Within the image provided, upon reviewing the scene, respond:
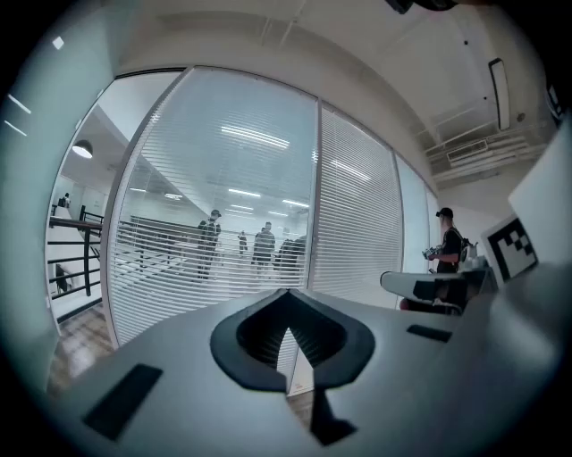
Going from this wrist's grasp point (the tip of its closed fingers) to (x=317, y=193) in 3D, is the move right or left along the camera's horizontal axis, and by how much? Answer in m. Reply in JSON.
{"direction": "right", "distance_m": 0.132}

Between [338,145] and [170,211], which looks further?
[338,145]

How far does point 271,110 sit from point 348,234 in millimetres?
768

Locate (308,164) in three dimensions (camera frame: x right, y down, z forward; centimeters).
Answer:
(10.8, -30.3, 61.5)

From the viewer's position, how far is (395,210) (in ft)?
2.732

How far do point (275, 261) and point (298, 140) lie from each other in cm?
59.1

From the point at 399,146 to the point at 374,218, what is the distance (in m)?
0.810

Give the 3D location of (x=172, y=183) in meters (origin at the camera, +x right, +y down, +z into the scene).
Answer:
(-0.442, -0.170, 0.420)

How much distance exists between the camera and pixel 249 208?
1.670ft

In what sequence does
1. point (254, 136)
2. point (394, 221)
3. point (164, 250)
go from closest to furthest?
point (164, 250) < point (254, 136) < point (394, 221)

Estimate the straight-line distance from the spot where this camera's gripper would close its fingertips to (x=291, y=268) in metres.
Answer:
0.442

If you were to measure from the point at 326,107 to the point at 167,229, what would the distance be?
110.2 cm

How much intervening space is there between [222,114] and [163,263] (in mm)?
695

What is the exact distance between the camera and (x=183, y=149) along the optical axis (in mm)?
438

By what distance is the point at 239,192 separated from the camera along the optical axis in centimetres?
50.1

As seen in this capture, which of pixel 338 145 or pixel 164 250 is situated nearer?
pixel 164 250

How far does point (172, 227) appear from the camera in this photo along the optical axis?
16.05 inches

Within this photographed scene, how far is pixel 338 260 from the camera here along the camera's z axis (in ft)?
2.029

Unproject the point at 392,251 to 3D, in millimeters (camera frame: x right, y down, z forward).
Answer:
(739, 170, 790)

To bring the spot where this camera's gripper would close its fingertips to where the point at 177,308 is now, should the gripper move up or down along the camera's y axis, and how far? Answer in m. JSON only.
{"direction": "down", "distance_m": 0.246}

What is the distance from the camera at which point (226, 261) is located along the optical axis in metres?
0.460

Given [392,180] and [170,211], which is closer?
[170,211]

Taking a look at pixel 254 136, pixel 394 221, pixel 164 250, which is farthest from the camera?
pixel 394 221

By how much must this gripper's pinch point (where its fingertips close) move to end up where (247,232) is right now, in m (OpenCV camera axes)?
(-0.157, -0.032, 0.386)

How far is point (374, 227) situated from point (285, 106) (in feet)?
2.896

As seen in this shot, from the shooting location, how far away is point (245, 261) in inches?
18.97

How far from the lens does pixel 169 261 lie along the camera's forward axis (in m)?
0.387
